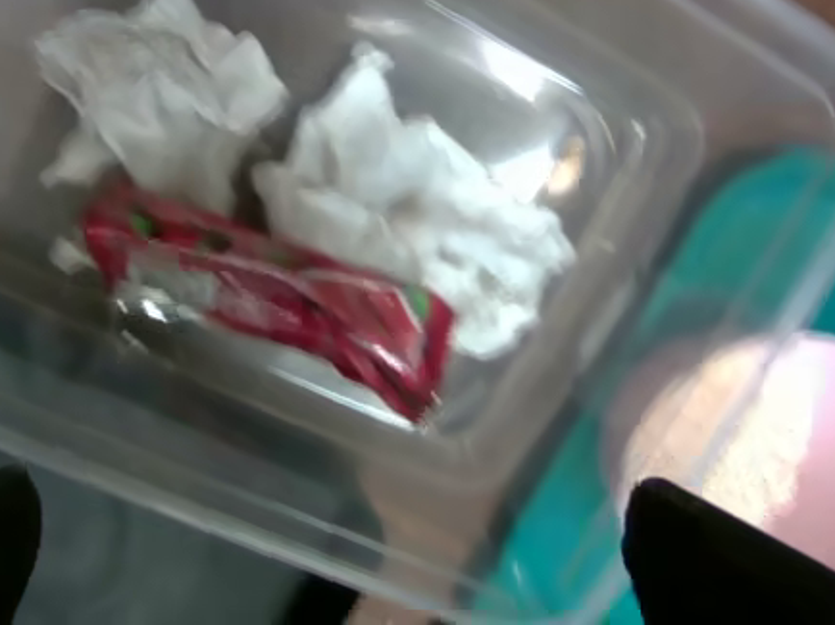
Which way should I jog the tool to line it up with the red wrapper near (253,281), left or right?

left

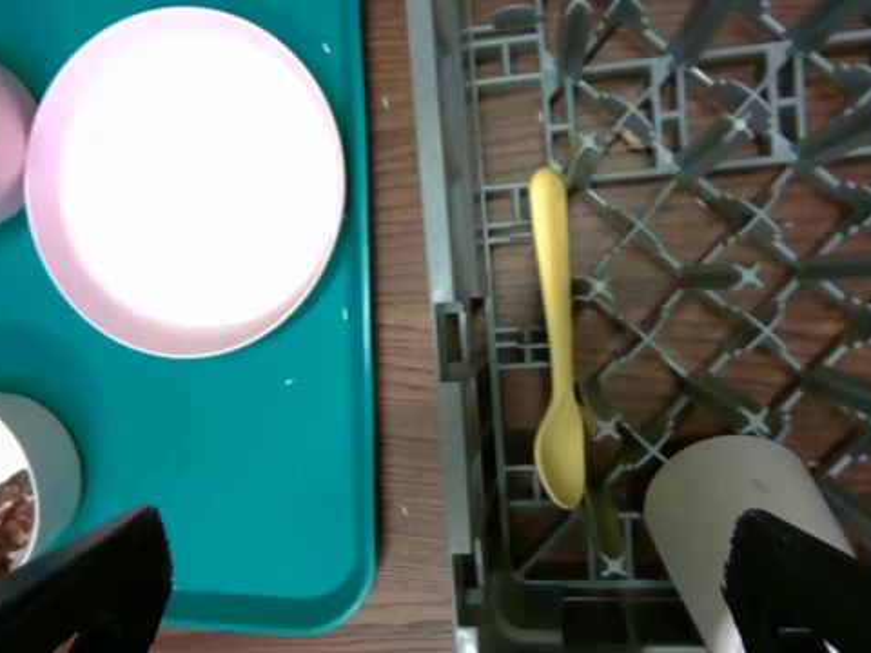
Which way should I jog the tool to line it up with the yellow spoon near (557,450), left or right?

right

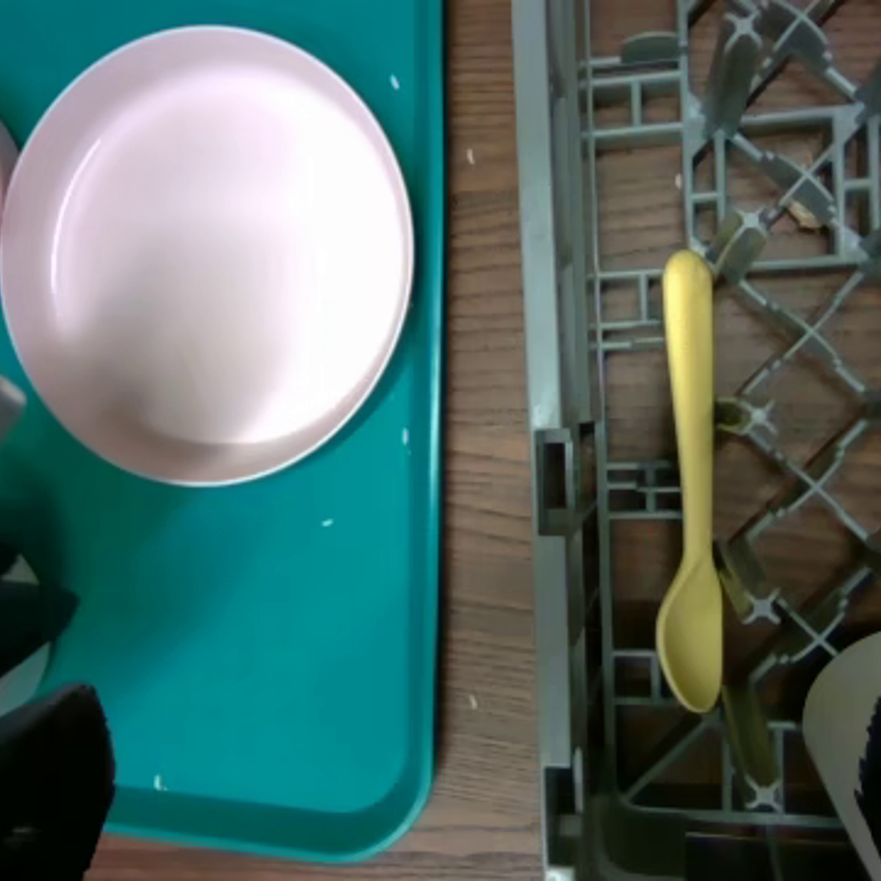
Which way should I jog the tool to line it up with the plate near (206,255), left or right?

left

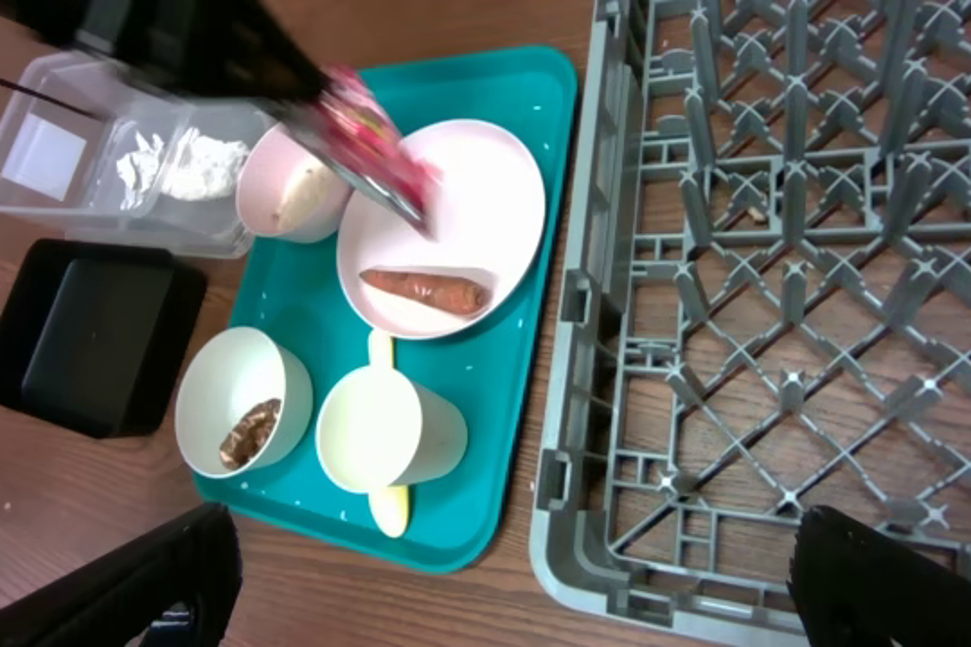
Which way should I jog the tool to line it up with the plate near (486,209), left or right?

left

